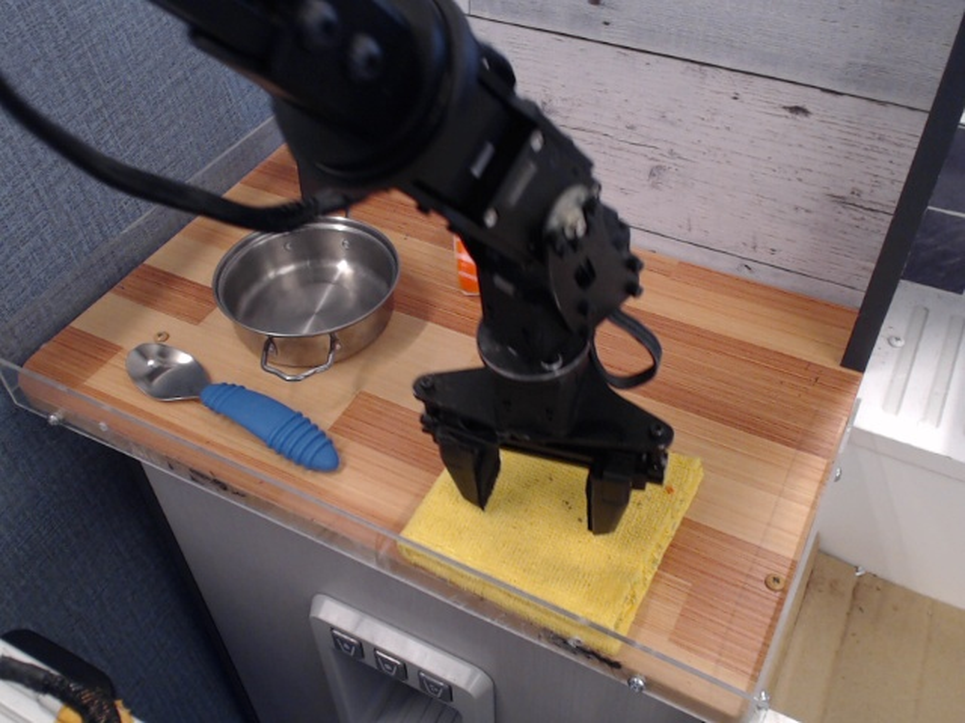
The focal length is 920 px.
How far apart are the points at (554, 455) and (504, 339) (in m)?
0.07
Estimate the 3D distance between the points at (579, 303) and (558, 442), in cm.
9.2
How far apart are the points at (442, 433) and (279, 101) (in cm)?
18.7
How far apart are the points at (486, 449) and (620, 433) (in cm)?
7.0
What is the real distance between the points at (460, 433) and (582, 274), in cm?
10.0
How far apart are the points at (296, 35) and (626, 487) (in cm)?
23.0
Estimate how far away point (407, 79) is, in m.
0.19
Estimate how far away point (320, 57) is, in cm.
17.2
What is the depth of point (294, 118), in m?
0.20
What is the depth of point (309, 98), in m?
0.17
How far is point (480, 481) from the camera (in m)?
0.39
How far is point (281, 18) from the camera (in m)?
0.16
